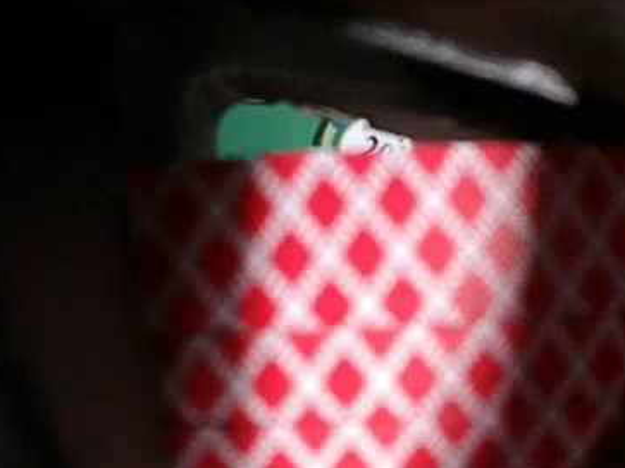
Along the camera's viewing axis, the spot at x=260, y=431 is 43 millimeters out.
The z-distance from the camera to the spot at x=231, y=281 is 43 millimeters.
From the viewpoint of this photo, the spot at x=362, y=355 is 44 millimeters away.
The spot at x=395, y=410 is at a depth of 44 millimeters.
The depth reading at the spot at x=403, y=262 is 43 millimeters.
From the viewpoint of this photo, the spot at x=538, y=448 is 41 millimeters away.
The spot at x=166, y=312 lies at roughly 43 millimeters from the camera.
